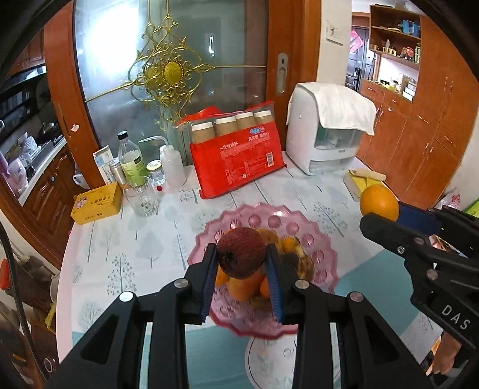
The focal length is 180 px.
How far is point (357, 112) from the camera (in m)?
0.426
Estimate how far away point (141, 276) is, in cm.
34.8
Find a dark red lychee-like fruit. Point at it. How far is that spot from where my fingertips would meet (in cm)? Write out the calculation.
Where the fingertips would meet: at (237, 250), depth ≈ 13.1 cm
Dark red lychee-like fruit: at (242, 249), depth ≈ 10.3 cm
Forward = object depth - fingertip depth = 10.3 - 13.1 = -2.8 cm
Right of the fingertips ≈ 0.2 cm
Down from the fingertips ≈ -0.8 cm
Total distance = √(forward² + right² + down²) = √((-2.8)² + 0.2² + (-0.8)²) = 2.9 cm
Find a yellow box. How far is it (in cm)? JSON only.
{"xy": [100, 203], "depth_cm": 43.8}
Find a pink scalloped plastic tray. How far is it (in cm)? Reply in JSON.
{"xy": [245, 320], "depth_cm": 25.6}
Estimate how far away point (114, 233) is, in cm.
42.3
